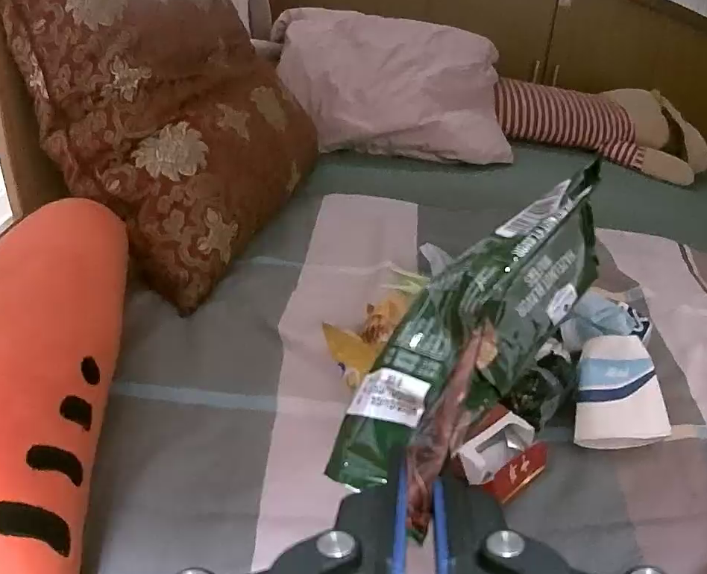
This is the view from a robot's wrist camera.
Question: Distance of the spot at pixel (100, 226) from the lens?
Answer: 368 mm

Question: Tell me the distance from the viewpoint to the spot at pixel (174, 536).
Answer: 245 mm

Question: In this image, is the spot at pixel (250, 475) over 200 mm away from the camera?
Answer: yes

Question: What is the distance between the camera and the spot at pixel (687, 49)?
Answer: 1085 mm

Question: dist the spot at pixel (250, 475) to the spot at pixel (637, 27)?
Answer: 1584 mm

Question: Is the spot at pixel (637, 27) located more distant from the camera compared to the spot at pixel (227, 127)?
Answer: yes

